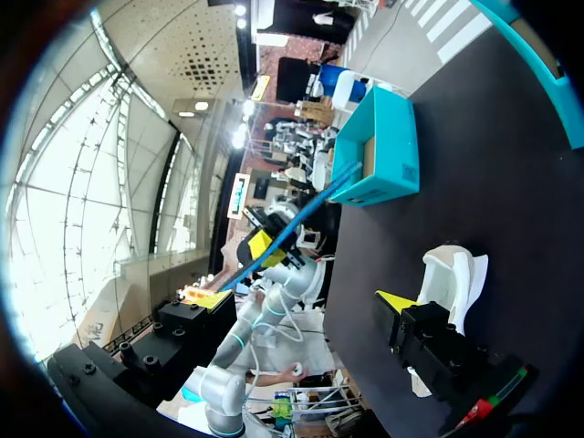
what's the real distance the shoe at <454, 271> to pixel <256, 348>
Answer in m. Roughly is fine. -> 1.0 meters
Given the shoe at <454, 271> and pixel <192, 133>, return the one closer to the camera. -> The shoe at <454, 271>
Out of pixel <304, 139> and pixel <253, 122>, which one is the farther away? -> Pixel <253, 122>
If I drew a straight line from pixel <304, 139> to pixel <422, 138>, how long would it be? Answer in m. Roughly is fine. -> 4.5 meters
